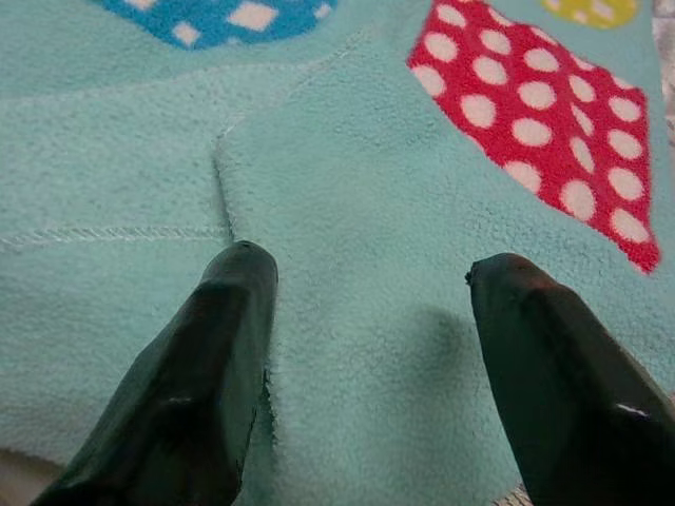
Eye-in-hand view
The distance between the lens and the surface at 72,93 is 13.2 centimeters.
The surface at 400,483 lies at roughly 10.1 centimeters from the camera.
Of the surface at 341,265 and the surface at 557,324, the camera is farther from the surface at 341,265.
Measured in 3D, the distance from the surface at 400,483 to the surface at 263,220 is 7.3 centimeters.
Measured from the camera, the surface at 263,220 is 11.7 centimeters away.
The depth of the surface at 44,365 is 10.1 centimeters.
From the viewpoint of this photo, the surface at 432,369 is 11.2 centimeters away.
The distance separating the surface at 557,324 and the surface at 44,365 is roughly 11.0 centimeters.
